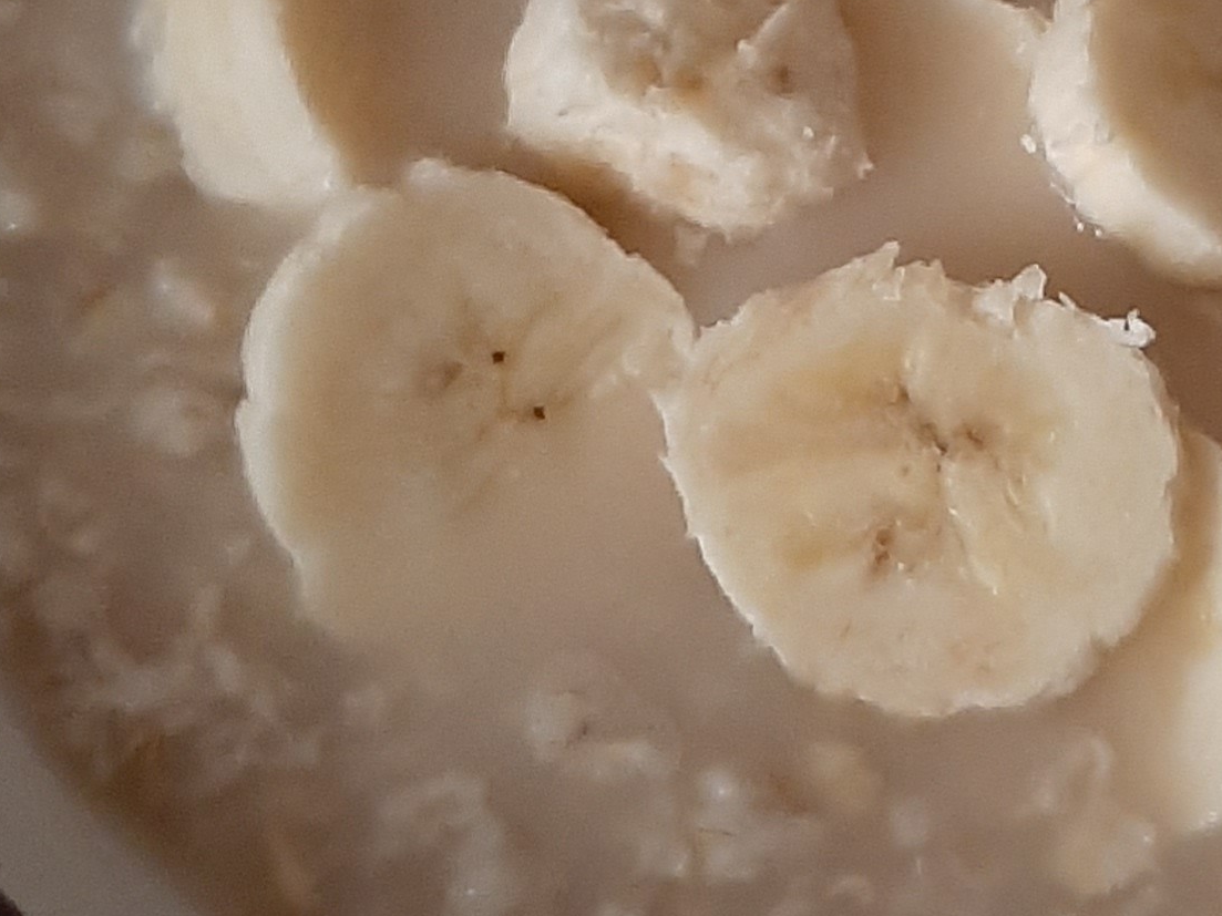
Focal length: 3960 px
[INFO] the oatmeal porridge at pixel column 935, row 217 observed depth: 28.6cm
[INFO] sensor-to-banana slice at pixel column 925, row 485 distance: 27.2cm
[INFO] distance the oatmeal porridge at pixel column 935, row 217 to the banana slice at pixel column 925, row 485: 2.3cm
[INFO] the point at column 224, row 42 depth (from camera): 28.4cm
